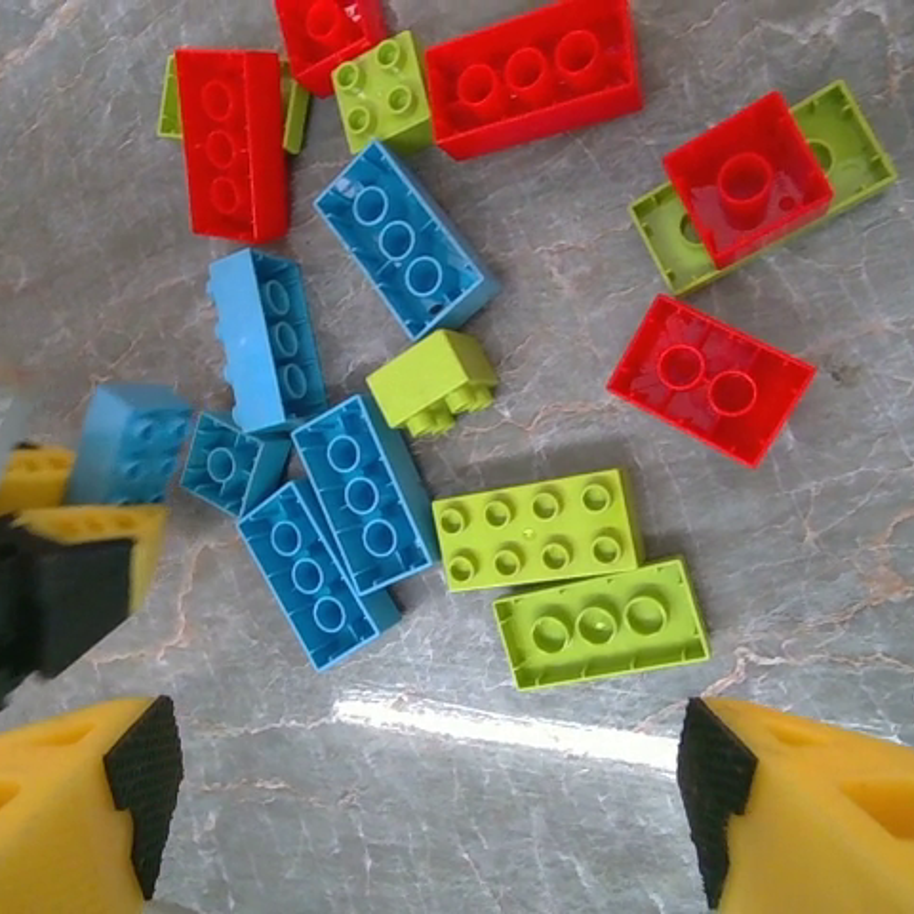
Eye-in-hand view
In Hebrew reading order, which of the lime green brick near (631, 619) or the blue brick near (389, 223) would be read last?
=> the blue brick
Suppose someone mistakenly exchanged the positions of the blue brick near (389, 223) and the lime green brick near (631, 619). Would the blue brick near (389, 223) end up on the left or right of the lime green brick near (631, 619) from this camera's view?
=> right
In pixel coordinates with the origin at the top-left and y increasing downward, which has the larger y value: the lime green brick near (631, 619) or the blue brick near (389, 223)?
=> the lime green brick
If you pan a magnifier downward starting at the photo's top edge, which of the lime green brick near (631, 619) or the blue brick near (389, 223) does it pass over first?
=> the blue brick
